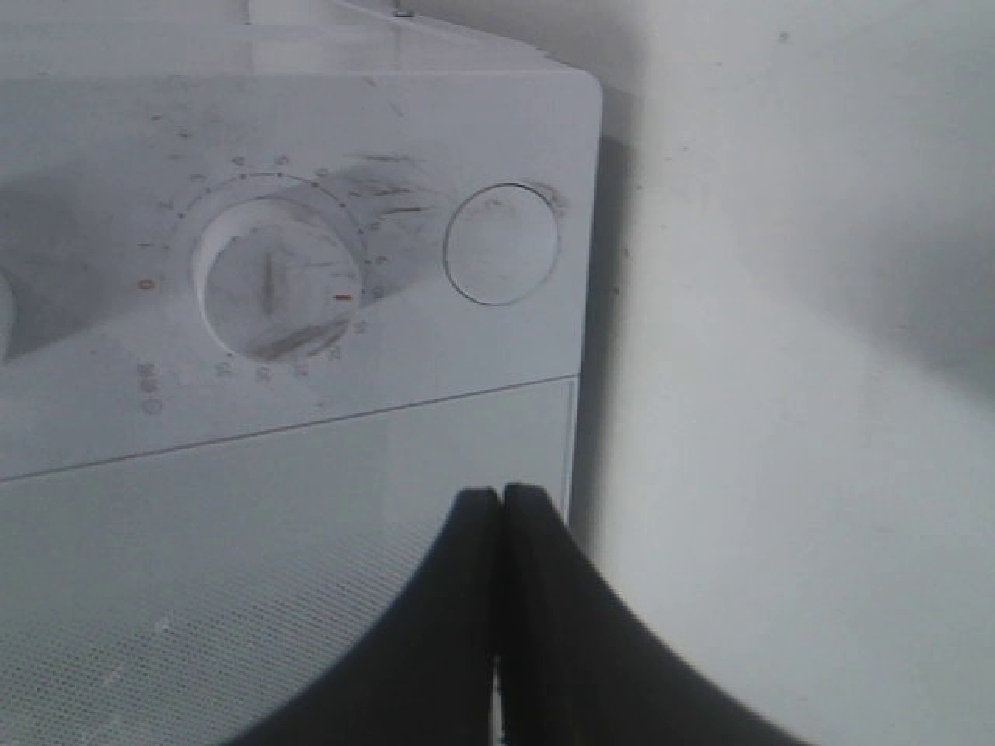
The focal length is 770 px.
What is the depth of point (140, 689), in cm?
22.9
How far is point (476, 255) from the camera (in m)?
0.21
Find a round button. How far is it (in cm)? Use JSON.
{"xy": [501, 243], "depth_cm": 21.5}
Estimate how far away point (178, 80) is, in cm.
16.9
